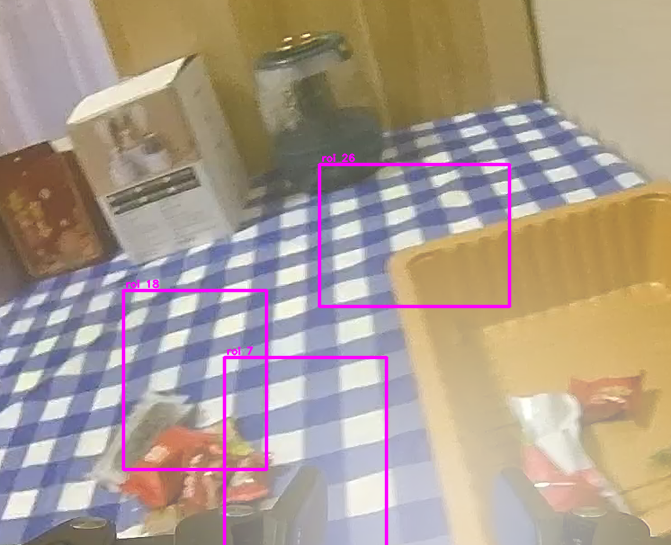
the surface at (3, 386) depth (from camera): 24 in
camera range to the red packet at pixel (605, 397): 14 in
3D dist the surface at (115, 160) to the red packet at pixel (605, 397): 22 in
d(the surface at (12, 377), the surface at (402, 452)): 17 in
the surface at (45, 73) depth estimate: 62 in
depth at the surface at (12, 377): 24 in
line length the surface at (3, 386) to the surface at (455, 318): 18 in
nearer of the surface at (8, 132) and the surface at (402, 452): The surface at (402, 452)
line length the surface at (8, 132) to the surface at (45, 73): 8 in
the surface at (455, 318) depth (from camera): 18 in
